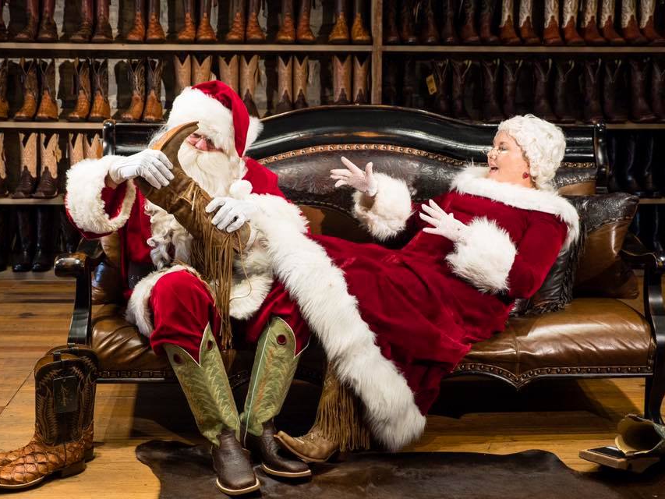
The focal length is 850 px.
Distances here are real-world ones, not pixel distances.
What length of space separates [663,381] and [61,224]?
3466 millimetres

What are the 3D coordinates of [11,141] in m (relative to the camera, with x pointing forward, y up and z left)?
(5.02, 0.64, 1.89)

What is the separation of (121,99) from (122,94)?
0.03 meters

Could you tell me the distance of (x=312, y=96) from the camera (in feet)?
16.5

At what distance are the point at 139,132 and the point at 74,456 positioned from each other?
1.22 meters

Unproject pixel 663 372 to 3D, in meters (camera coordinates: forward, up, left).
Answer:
(2.54, -0.37, -1.00)

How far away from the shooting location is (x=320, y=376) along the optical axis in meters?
2.53

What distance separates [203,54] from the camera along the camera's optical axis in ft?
15.9

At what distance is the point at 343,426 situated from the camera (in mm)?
2379

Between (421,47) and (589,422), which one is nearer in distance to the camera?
(589,422)

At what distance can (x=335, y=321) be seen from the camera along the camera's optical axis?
2348mm

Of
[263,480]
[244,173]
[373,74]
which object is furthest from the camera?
[373,74]

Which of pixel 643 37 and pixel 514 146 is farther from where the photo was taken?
pixel 643 37

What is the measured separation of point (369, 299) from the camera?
2407mm

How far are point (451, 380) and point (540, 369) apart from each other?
0.66 meters

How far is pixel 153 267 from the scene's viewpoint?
2.65m

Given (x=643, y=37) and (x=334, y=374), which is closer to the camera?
(x=334, y=374)

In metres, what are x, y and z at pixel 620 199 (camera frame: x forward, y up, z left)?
(2.88, 0.17, -0.98)

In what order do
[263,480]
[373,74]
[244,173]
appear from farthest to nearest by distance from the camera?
[373,74] > [244,173] > [263,480]

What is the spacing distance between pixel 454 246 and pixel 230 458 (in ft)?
3.08

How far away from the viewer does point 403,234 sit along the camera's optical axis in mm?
2881

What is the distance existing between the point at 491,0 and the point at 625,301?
1834 millimetres

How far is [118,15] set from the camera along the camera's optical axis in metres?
4.89
